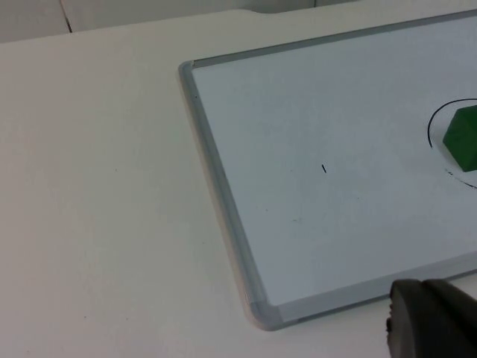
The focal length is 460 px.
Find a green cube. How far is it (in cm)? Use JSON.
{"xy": [460, 134], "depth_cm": 48.6}
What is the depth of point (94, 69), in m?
0.629
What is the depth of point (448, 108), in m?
0.565
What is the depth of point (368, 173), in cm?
50.0
